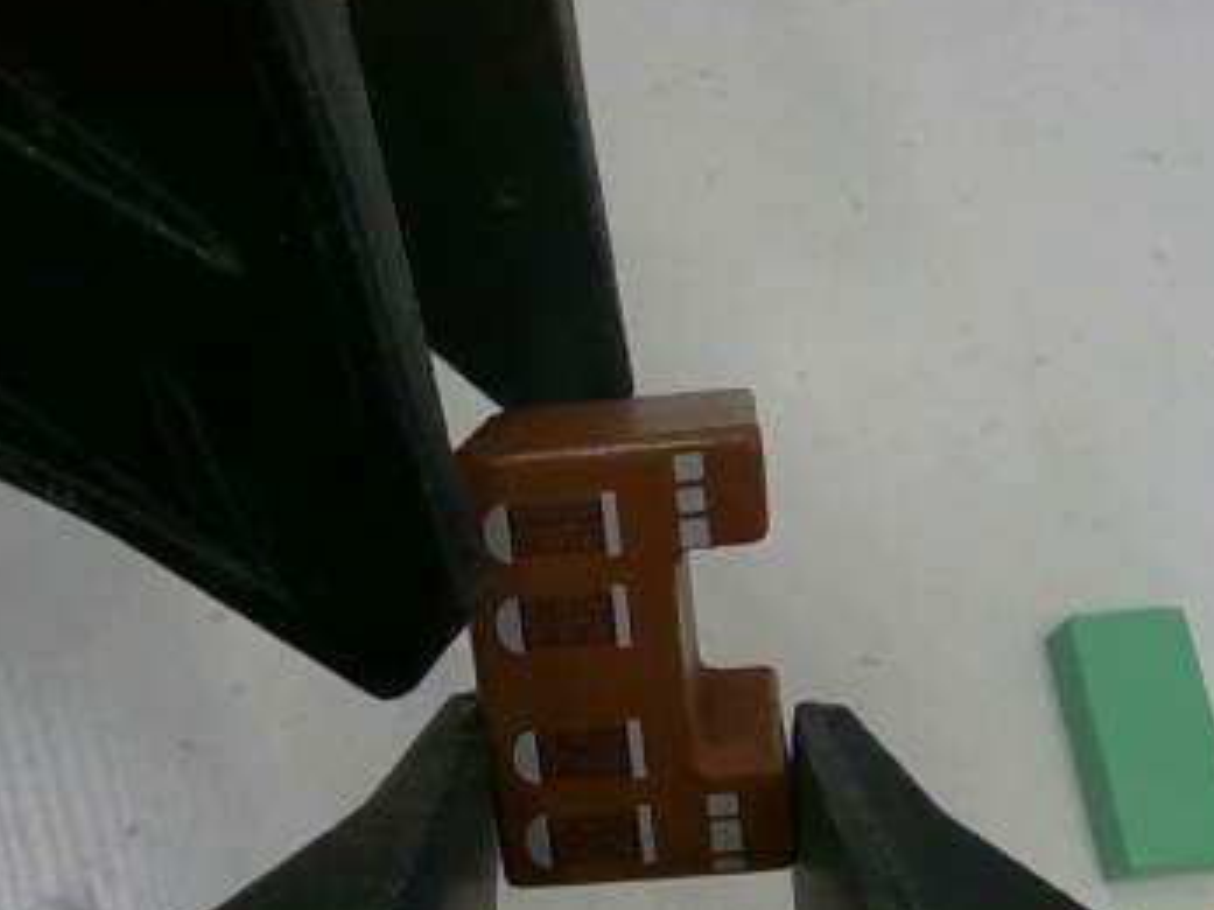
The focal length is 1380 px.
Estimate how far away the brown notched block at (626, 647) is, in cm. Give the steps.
Physical size: about 4.6 cm
Opposite edges: (606, 405), (645, 875)
Size in the image = sqrt((645 - 606)^2 + (875 - 405)^2) = 472 px
Depth = focal length * physical size / size in the image = 1380 * 4.6 / 472 = 13.4 cm
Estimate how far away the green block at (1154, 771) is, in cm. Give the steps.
Physical size: about 5.7 cm
Opposite edges: (1116, 614), (1178, 869)
Size in the image = sqrt((1178 - 1116)^2 + (869 - 614)^2) = 262 px
Depth = focal length * physical size / size in the image = 1380 * 5.7 / 262 = 30.0 cm
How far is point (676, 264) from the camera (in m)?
0.350
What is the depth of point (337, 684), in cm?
29.8
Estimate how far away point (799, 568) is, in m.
0.321
